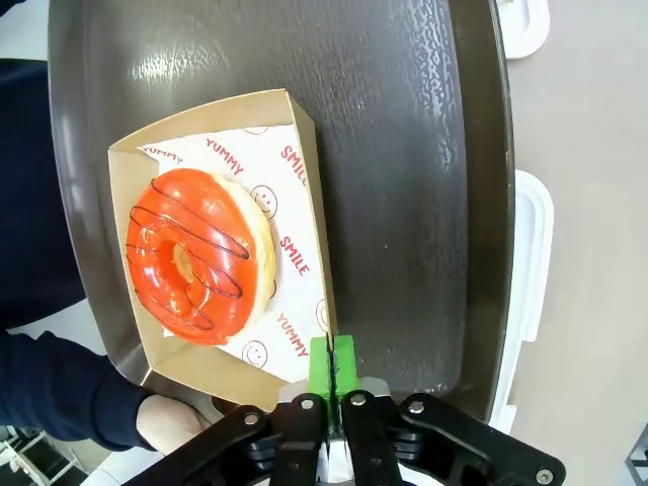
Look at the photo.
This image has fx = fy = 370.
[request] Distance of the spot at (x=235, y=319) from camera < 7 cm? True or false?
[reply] False
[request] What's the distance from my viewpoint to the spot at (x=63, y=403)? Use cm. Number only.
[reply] 24.6
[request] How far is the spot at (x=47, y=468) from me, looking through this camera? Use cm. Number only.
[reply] 350.3
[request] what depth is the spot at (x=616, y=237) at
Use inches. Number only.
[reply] 11.8
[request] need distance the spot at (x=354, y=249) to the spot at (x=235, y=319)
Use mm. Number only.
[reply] 67
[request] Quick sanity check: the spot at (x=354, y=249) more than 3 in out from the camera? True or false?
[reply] True
